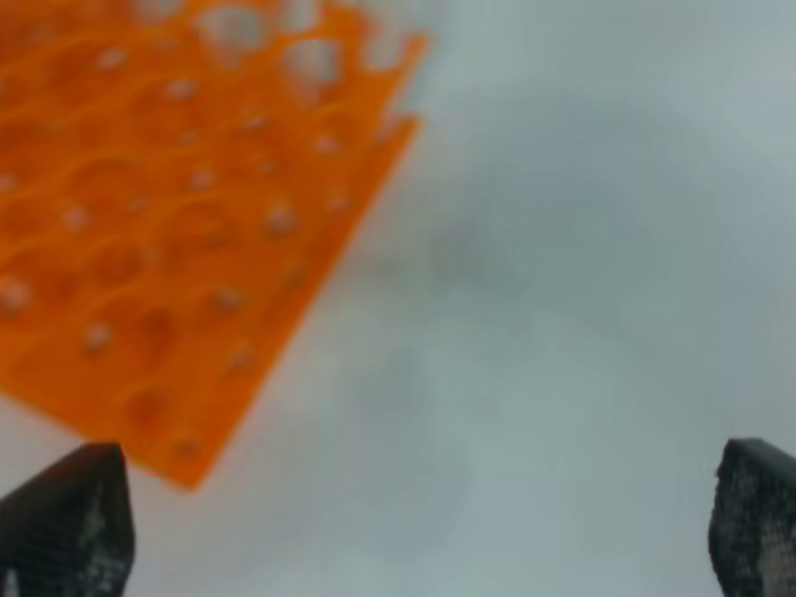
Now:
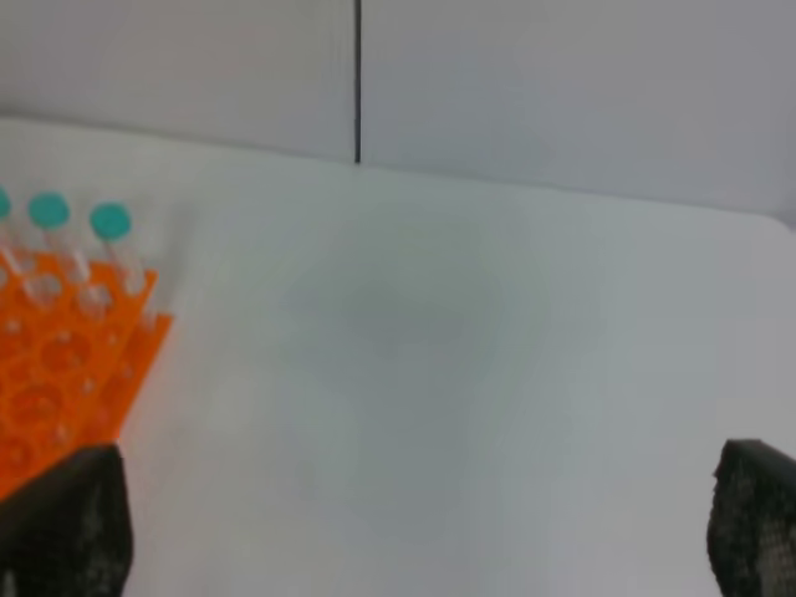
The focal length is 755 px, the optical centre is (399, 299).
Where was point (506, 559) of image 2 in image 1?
out of view
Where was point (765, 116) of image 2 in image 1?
out of view
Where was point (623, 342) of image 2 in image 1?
out of view
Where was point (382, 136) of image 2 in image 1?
out of view
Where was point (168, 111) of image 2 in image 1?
out of view
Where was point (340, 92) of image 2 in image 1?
out of view
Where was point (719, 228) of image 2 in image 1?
out of view
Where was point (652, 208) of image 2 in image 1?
out of view
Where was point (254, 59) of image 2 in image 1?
out of view
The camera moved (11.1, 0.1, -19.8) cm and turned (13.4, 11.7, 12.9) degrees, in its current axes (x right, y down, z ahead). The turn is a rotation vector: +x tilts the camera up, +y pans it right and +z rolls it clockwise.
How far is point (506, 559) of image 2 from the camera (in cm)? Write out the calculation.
Same point in image 1: out of view, so can't triangulate
Estimated depth ~ 43.1 cm
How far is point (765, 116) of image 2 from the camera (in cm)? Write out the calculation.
Same point in image 1: out of view, so can't triangulate
Estimated depth ~ 53.8 cm
